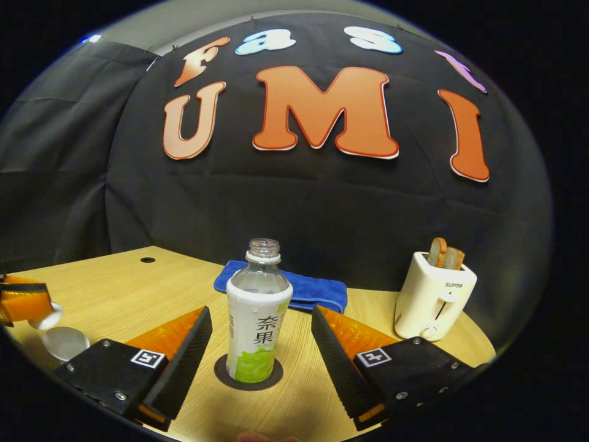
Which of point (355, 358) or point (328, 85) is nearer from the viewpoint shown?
point (355, 358)

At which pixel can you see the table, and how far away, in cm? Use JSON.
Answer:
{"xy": [123, 288], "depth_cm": 29.0}

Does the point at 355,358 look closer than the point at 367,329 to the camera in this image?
Yes

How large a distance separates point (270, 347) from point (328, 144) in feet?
1.37

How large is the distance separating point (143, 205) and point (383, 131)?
2.619 ft

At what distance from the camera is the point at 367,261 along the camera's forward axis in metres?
0.44

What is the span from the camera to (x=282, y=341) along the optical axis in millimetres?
261

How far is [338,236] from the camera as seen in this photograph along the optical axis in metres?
0.44

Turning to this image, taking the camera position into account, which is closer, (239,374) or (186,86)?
(239,374)

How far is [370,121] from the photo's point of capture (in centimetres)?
36.1

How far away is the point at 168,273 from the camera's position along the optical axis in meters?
0.42

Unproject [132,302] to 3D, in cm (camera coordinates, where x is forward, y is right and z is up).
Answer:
(25.7, -31.3, -18.8)

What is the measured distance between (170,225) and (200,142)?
321 millimetres

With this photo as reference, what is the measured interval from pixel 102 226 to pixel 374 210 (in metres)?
1.02

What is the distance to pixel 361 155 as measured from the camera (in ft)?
1.26

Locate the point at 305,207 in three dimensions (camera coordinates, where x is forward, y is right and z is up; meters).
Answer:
(0.444, 0.025, 0.034)

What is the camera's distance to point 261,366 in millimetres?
145

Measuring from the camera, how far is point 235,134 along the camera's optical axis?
451 mm
